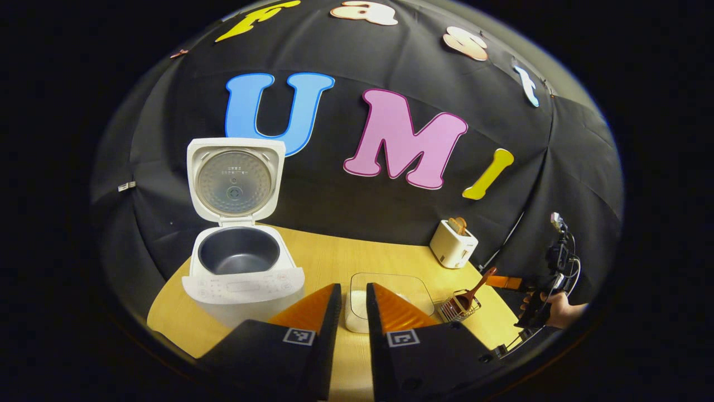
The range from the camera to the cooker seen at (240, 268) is 0.383 m.
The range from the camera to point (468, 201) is 0.650 m.
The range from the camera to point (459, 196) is 0.629 m.
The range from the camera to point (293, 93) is 0.373 m.
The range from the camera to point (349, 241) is 0.749 m.
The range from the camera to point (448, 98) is 0.400 m.
